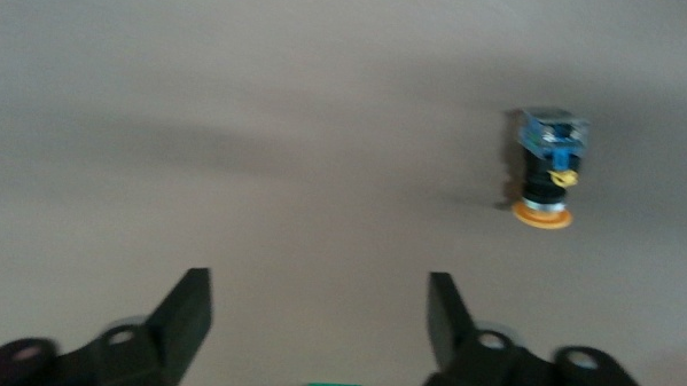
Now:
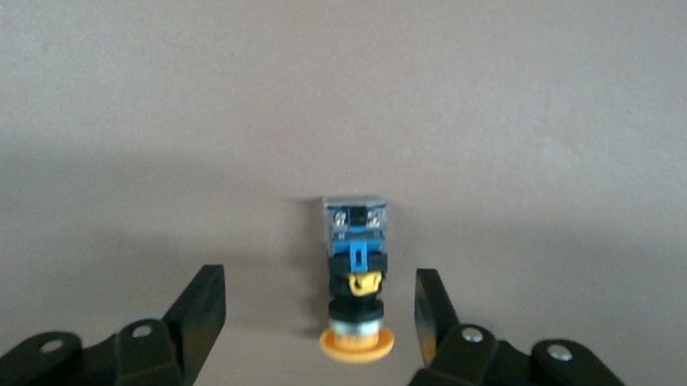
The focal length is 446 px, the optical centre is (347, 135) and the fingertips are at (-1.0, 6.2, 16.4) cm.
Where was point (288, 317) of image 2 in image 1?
[492, 196]
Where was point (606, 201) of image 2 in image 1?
out of view
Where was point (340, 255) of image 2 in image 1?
[546, 157]
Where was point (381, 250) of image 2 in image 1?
[579, 154]
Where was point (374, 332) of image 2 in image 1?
[557, 210]
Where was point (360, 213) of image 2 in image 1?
[565, 128]
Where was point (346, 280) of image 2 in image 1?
[548, 174]
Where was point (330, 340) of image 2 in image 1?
[522, 212]
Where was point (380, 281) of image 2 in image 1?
[577, 177]
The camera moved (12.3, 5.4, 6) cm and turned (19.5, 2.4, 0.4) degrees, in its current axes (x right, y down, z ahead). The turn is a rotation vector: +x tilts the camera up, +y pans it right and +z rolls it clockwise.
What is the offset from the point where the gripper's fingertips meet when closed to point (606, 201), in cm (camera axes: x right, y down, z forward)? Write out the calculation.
Same point in image 1: out of view, so can't triangulate
Depth by eye ≈ 26.4 cm
Right of the camera ≈ 15.5 cm
Down from the camera ≈ 3.9 cm
Offset = (right, down, depth) - fingertips = (15.5, 3.9, 26.4) - (-1.0, 6.2, 16.4) = (16.5, -2.3, 10.0) cm
Would the fingertips close on that exact spot? no
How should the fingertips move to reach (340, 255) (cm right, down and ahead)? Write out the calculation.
Same point in image 1: (546, 157)
Lens distortion: small
Without the rotation = (546, 157) rotated by (-19.5, -2.4, -0.4) degrees = (539, 315)
Disparity in x = 539 - 340 = 199 px
Pixels from centre = 539 - 347 = 192 px
Depth = (focal length * move right - pixels from centre * move ahead) / disparity = (446 * 12.3 - 192 * 6) / 199 = (5485.8 - 1152) / 199 = 4333.8 / 199 = 21.8 cm
Right of the camera = (x - centre x) * depth / focal length = (340 - 347) * 21.8 / 446 = -0.3 cm
Down from the camera = (y - centre y) * depth / focal length = (255 - 135) * 21.8 / 446 = 5.9 cm
Offset = (right, down, depth) - fingertips = (-0.3, 5.9, 21.8) - (-1.0, 6.2, 16.4) = (0.7, -0.3, 5.4) cm
Would the fingertips close on that exact spot? no
